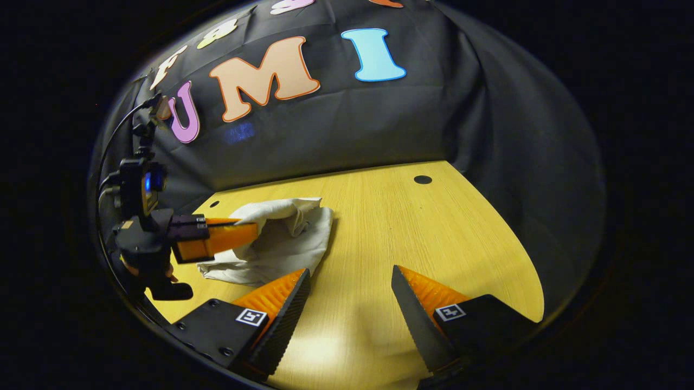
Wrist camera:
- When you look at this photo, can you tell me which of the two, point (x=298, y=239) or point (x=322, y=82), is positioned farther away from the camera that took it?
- Point (x=322, y=82) is the more distant one.
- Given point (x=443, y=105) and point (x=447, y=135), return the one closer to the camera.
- It looks like point (x=443, y=105) is nearer.
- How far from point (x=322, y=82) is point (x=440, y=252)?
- 0.604m or so.
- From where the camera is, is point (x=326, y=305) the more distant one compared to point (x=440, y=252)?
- No.
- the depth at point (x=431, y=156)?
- It's roughly 0.582m from the lens.
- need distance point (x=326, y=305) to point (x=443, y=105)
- roughly 0.692m
